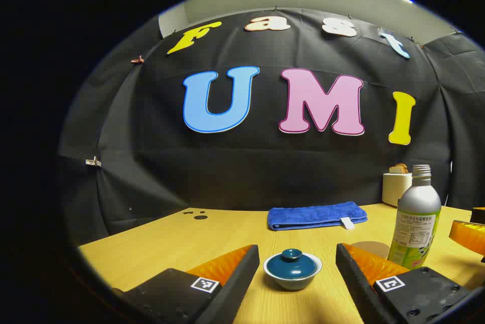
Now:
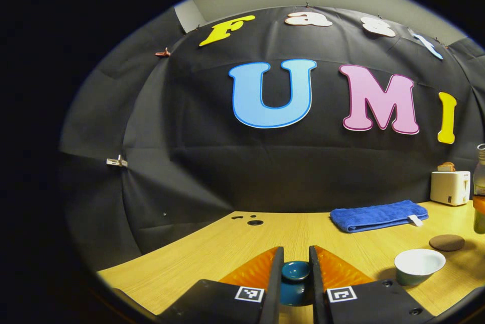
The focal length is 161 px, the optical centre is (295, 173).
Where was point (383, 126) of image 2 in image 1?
[321, 128]
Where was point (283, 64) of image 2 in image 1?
[229, 72]
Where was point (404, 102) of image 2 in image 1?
[348, 103]
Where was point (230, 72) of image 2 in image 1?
[185, 81]
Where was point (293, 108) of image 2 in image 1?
[233, 113]
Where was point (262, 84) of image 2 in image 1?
[209, 91]
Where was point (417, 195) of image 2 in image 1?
[367, 196]
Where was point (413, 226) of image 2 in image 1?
[343, 229]
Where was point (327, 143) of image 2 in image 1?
[263, 146]
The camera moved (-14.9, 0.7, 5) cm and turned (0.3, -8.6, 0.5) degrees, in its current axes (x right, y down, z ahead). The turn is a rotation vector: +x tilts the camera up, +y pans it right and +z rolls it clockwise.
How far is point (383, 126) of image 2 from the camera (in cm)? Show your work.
Match in image 1: (321, 128)
Lens distortion: too large to triangulate
Depth by eye ≈ 54.7 cm
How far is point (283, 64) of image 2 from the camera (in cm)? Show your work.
Match in image 1: (229, 72)
Lens distortion: too large to triangulate
Depth by eye ≈ 48.4 cm
